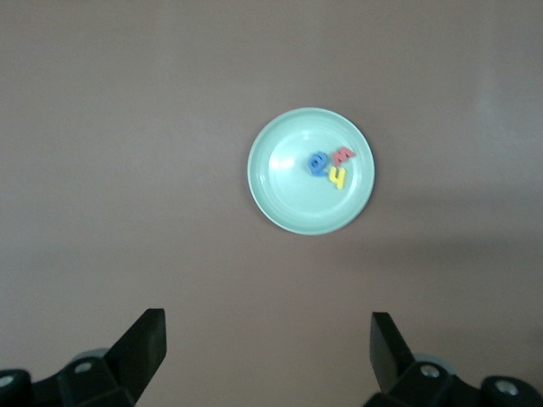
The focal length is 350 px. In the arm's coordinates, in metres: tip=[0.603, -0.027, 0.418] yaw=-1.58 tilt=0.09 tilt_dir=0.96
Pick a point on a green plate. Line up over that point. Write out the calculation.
Green plate: at (304, 203)
Where the gripper would land: (303, 226)
Offset right in the picture ≈ 0.003 m
Offset up in the picture ≈ 0.037 m
Picture right, in the arm's axes = (cos(yaw), sin(yaw)) = (cos(-1.58), sin(-1.58)) = (-0.009, -1.000)
Picture up, in the arm's axes = (-sin(yaw), cos(yaw)) = (1.000, -0.009)
Move = offset right × picture right + offset up × picture up = 0.003 × (-0.009, -1.000) + 0.037 × (1.000, -0.009) = (0.037, -0.003) m
Goal = tip + move = (0.603, -0.027) + (0.037, -0.003) = (0.640, -0.030) m
Length of the move = √(0.037² + (-0.003)²) = 0.037 m
Already lined up (within 0.02 m)? 0.037 ≥ 0.02, so no
